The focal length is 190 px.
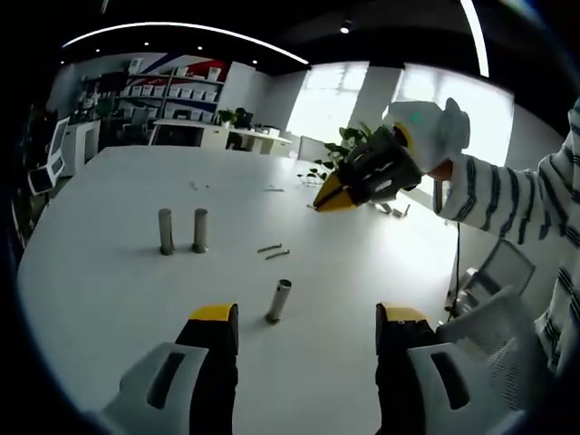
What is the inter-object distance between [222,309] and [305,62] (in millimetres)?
4768

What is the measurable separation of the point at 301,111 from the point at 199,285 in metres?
4.40

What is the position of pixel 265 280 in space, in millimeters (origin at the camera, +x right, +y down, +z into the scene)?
(-52, 87, 257)

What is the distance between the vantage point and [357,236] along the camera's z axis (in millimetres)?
487

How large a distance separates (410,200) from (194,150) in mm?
1818

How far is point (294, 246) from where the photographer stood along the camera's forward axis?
36.1 centimetres

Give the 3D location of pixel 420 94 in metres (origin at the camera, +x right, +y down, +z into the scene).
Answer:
(1.670, -1.750, 1.831)

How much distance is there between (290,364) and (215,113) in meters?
5.78

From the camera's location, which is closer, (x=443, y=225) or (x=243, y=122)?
(x=443, y=225)

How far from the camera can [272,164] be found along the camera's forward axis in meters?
0.95

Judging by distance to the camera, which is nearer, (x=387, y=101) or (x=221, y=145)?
(x=387, y=101)

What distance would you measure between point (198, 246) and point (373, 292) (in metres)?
0.30

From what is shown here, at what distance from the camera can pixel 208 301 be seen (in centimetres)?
19.2

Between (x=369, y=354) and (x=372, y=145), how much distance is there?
0.841 feet

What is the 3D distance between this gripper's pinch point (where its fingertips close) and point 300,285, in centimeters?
16.0

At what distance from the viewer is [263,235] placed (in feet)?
1.18

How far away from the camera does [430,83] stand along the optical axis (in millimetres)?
1664

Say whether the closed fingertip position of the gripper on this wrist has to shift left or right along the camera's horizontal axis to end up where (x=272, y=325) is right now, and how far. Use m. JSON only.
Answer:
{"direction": "left", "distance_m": 0.038}

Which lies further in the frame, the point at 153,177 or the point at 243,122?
the point at 243,122

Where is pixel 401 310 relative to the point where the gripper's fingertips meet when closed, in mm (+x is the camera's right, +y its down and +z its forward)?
(54, -6, -26)

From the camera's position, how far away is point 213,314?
0.08 m

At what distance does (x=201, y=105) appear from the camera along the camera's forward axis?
4030mm

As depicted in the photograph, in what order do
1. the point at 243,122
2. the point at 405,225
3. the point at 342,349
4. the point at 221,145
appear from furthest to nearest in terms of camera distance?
the point at 243,122 > the point at 221,145 > the point at 405,225 > the point at 342,349

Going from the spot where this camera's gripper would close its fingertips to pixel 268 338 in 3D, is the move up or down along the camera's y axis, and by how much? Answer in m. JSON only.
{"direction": "down", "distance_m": 0.072}

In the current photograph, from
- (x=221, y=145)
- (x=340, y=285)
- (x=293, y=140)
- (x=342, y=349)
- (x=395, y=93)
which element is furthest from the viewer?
(x=293, y=140)

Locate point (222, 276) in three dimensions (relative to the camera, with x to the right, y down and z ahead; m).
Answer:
(-0.108, 0.078, 0.234)

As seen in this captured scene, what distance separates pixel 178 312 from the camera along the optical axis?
160 millimetres
